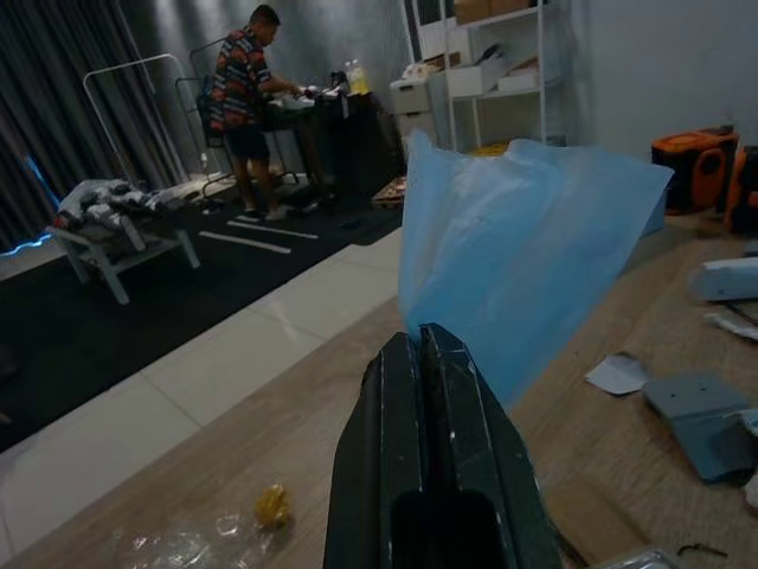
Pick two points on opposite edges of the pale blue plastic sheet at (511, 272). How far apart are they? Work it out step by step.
Actual span ≈ 5.4 cm
Opposite edges: (402, 259), (611, 284)
Span in the image = √((611 - 402)² + (284 - 259)²) = 210 px
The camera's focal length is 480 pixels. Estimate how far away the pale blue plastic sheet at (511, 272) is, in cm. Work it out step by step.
Distance = focal length · actual span / span in the image = 480 · 5.4 / 210 = 12.3 cm
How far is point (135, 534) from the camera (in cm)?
33.8
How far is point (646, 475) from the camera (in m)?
0.288
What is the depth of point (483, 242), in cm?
12.7
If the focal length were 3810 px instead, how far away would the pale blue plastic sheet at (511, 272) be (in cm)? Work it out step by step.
Distance = focal length · actual span / span in the image = 3810 · 5.4 / 210 = 98.0 cm
